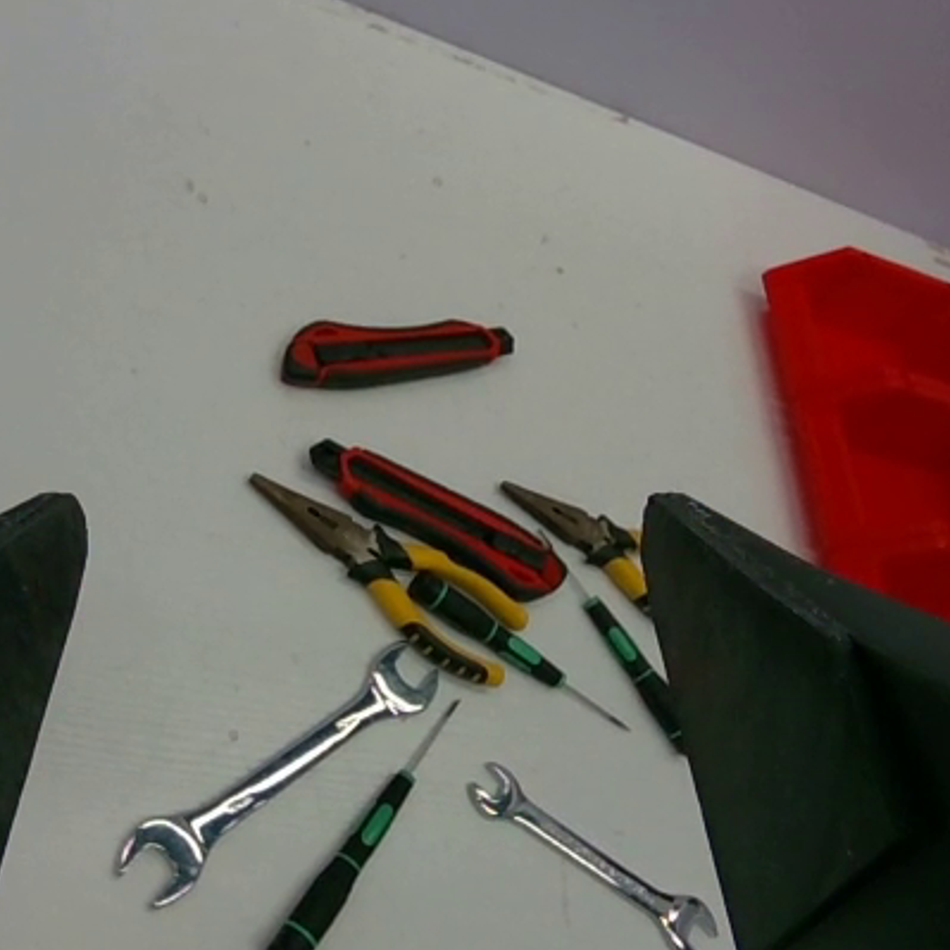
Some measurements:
To swap the places of the small wrench located at x=596, y=858 and the large wrench located at x=270, y=779, which way in the image must the small wrench located at x=596, y=858 move, left or right?
=> left
With left and right reversed by mistake, which of the large wrench located at x=270, y=779 or the small wrench located at x=596, y=858 would be picked as 'the one on the right'?
=> the large wrench
